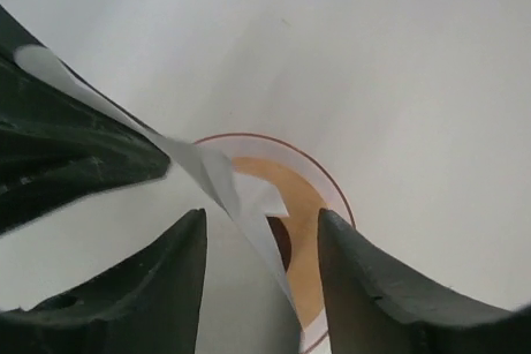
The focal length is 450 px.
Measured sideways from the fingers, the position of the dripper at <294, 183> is 2.1 cm to the right.
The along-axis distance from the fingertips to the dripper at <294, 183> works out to 9.5 cm.
